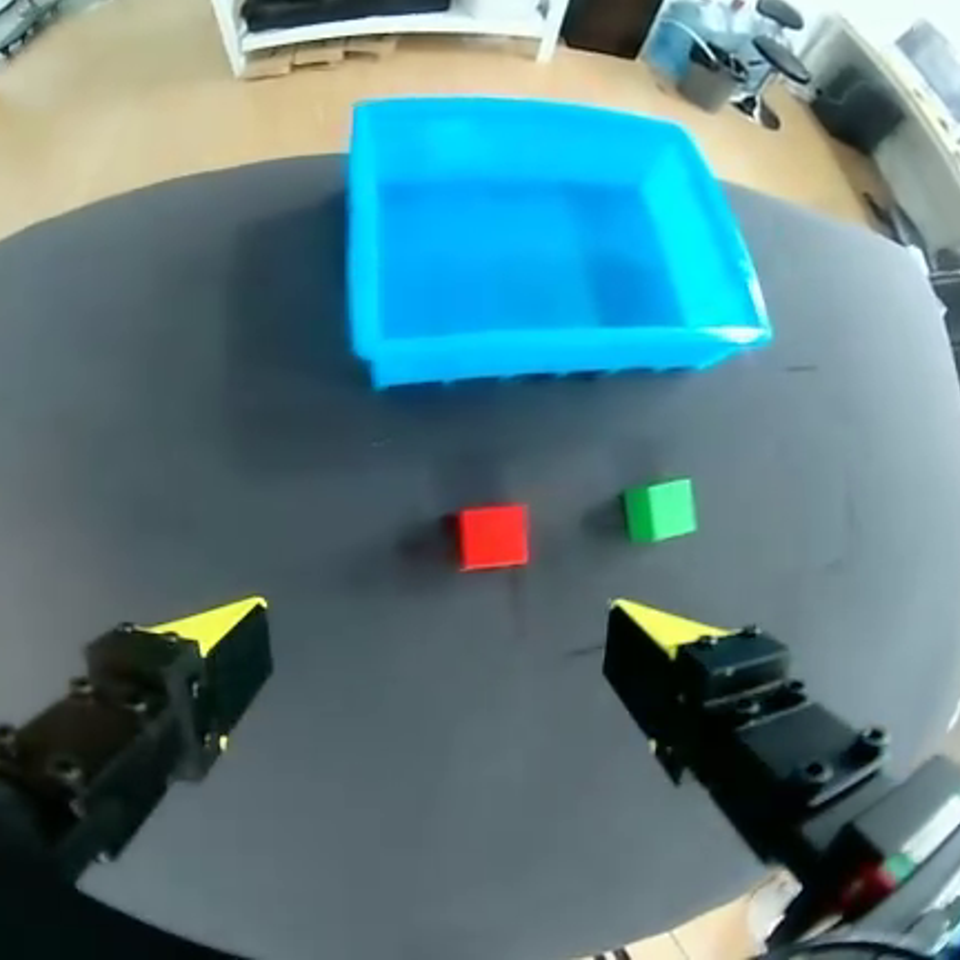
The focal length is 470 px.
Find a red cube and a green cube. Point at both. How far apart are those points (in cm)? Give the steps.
Red cube: at (492, 532), depth ≈ 22.5 cm
Green cube: at (661, 510), depth ≈ 23.1 cm
Difference across the image ≈ 9.5 cm
Depth difference = 23.1 − 22.5 = 0.6 cm
Distance = √(difference across the image² + depth difference²) = √(9.5² + 0.6²) = 9.5 cm
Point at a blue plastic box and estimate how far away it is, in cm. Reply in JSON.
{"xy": [532, 236], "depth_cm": 28.6}
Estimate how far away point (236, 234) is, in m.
0.281
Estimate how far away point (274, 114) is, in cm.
114.7
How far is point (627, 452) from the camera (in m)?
0.266
